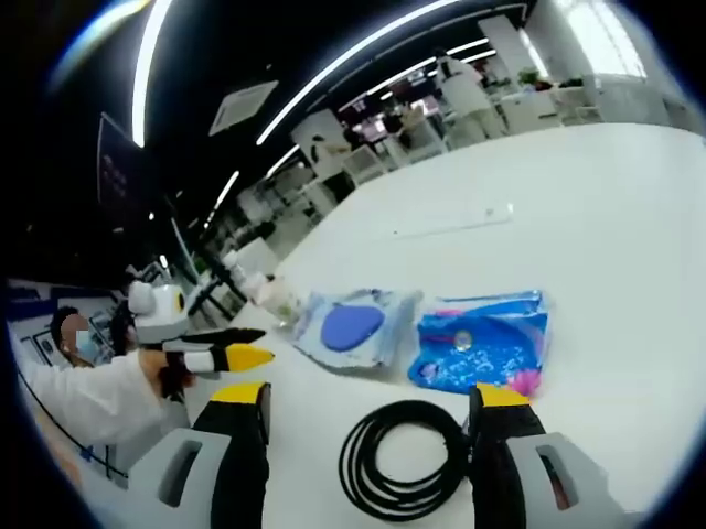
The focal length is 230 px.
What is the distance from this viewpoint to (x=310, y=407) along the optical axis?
9.77 inches

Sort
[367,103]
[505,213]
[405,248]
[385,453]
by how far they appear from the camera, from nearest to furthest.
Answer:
[385,453]
[505,213]
[405,248]
[367,103]

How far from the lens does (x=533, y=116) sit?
67.04 inches

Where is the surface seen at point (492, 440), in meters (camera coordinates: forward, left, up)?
(0.053, -0.042, -0.054)

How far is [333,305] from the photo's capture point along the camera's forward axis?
0.375 meters

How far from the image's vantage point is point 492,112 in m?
1.806

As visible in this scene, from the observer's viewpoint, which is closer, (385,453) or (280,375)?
(385,453)

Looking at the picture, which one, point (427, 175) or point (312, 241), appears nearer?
point (427, 175)

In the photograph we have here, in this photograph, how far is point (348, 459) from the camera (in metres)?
0.164

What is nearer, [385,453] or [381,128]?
[385,453]

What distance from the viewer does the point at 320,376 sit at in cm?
28.4

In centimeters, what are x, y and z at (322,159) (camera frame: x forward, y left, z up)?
(297.7, 59.2, 163.9)

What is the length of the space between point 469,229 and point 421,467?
337 mm

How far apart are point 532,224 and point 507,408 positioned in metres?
0.303

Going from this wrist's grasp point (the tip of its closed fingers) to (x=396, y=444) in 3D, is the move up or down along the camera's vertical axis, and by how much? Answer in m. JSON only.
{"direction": "down", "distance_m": 0.093}

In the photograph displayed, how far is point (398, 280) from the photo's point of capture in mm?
354

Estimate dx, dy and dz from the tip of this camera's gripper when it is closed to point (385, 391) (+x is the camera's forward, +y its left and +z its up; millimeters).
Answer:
(89, -10, -64)

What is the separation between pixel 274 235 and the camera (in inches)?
178.44

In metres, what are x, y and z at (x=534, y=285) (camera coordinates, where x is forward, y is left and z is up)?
(0.204, -0.184, -0.012)

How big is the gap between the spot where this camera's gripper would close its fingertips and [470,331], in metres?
0.112

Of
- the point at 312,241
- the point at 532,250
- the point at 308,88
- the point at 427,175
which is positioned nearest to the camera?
the point at 532,250

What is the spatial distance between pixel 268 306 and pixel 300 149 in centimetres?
470.9

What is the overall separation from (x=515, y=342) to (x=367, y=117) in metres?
3.694

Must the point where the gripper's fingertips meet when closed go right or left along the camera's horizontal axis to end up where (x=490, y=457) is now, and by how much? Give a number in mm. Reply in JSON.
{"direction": "right", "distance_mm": 27}

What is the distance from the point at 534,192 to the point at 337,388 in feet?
1.457

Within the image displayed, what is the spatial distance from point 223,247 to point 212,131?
9.340 ft

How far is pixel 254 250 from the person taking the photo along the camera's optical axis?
6.208 feet
